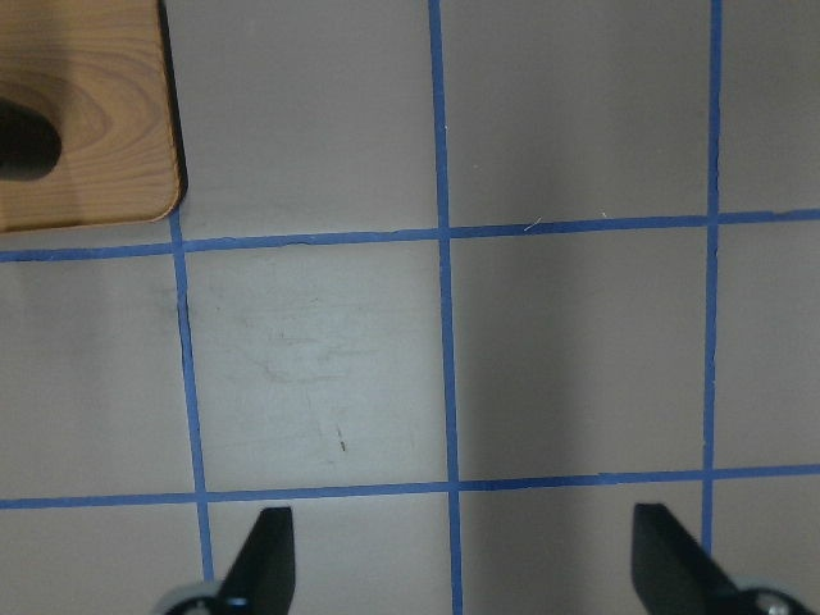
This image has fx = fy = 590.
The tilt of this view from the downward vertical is 7 deg.
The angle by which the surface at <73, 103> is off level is 1 deg.
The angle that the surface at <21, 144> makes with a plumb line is 8 deg.
